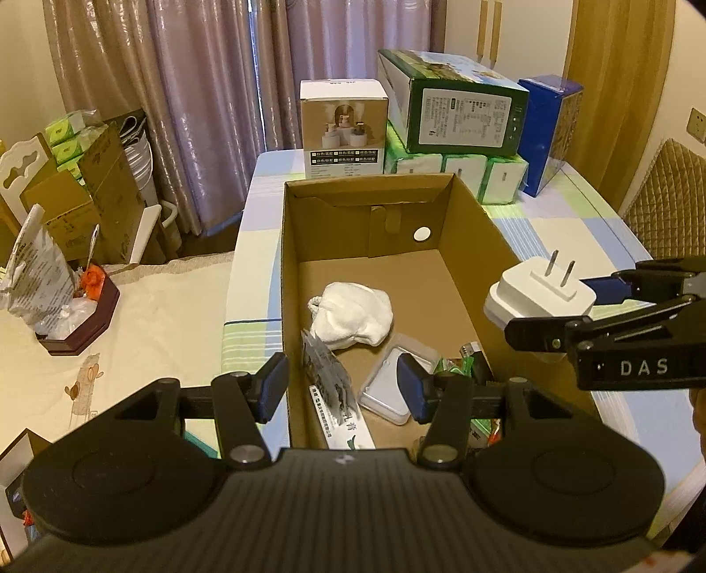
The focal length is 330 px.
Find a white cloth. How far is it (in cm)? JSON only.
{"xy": [351, 313], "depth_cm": 34.6}
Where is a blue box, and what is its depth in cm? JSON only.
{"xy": [555, 98], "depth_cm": 42.9}
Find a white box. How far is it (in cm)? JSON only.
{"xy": [344, 114], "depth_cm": 45.6}
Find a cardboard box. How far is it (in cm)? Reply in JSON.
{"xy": [351, 229], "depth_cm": 42.6}
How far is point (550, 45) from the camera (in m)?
0.572
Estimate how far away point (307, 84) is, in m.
0.473
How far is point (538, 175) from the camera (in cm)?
55.0
